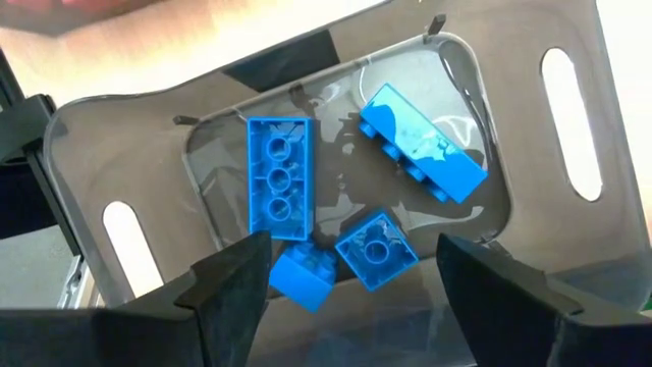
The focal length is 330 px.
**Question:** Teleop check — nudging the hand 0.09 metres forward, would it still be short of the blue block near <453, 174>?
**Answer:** No.

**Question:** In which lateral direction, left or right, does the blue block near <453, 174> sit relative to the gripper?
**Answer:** Right.

